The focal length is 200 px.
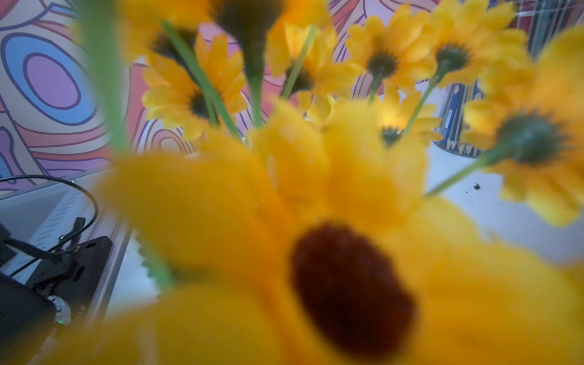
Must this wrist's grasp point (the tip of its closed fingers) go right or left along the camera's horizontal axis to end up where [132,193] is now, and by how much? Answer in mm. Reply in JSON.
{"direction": "left", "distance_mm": 31}

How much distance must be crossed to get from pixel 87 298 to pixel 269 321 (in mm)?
226

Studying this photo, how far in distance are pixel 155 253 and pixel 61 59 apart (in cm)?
44.4

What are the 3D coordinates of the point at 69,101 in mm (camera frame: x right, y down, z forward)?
(-348, -123, 333)

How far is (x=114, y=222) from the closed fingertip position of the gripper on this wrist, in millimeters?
278

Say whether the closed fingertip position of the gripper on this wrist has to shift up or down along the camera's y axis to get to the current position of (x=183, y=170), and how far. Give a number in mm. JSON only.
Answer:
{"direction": "up", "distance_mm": 53}

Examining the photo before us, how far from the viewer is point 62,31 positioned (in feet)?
0.957

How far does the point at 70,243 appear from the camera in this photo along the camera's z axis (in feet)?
0.800

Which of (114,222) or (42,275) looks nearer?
(42,275)

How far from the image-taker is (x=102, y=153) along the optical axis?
0.385m

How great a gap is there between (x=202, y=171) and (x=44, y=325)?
23.0 cm

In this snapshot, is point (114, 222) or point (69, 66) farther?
point (69, 66)

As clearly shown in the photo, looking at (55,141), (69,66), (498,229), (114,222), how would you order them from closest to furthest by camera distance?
(498,229) → (114,222) → (69,66) → (55,141)

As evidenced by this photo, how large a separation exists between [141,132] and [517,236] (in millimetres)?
520

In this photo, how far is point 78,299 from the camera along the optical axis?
18.2cm

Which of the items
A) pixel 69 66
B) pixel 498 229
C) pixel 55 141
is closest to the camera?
pixel 498 229

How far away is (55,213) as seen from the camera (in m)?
0.299

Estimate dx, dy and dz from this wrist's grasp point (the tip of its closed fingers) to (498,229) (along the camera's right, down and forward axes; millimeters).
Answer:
(188, -12, 82)

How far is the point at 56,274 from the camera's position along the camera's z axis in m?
0.172

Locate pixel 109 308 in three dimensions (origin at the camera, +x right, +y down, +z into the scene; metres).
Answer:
(-0.153, 0.105, 0.181)

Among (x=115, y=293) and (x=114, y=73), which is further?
(x=115, y=293)

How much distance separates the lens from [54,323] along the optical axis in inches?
6.45

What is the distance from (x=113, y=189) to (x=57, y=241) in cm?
33.1

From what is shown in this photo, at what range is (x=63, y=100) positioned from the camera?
0.330 metres

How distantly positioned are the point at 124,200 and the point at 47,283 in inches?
9.32

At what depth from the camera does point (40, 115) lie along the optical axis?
0.333m

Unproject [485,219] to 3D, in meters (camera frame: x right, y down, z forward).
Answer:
(0.186, 0.032, 0.186)
